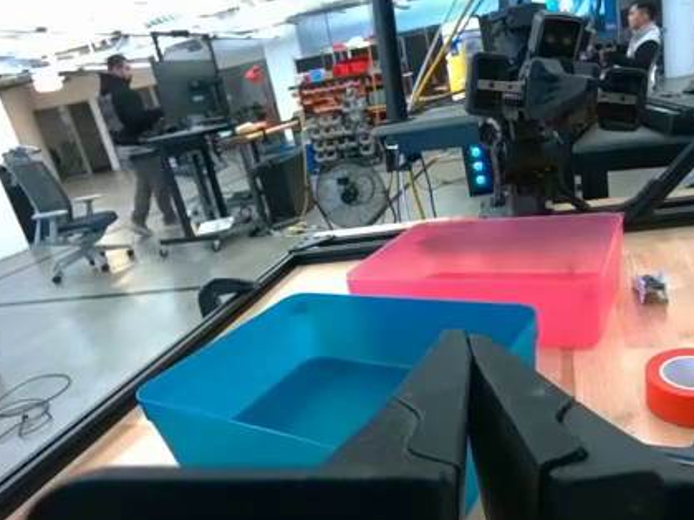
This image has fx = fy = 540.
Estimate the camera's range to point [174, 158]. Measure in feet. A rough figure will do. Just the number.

15

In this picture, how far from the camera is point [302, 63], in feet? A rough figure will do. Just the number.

15

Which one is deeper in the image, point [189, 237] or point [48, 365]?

point [189, 237]

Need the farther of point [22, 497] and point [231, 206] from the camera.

point [231, 206]

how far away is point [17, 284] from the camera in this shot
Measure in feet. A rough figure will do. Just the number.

17

